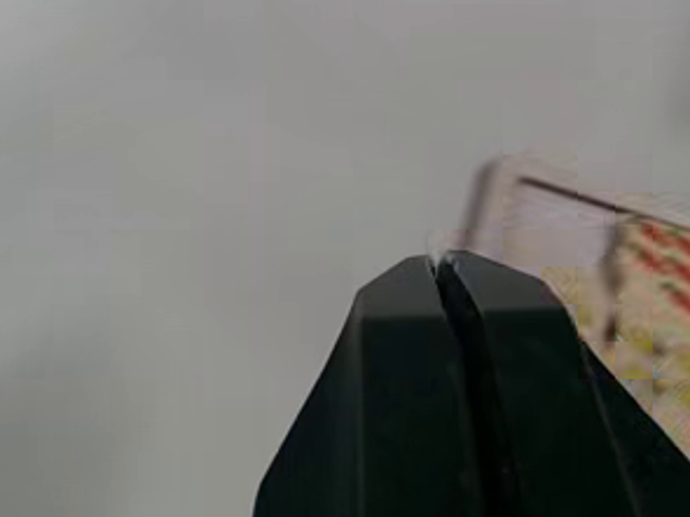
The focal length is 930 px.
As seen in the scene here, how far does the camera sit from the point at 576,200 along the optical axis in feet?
0.832

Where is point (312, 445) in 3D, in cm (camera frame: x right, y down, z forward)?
(-0.2, 1.4, 6.9)

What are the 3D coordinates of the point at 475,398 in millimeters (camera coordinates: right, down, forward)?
(10, 11, 72)

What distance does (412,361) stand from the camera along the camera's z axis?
71 mm

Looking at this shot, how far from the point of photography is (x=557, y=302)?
80mm

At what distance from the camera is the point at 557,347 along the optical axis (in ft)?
0.244

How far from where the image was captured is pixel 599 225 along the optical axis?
9.74 inches

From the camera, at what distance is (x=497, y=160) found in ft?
0.859

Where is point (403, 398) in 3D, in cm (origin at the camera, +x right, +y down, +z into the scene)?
(0.4, 1.0, 6.8)

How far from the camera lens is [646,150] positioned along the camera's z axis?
27.8 centimetres

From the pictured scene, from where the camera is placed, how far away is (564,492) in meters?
0.063

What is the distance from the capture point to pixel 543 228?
0.243 metres
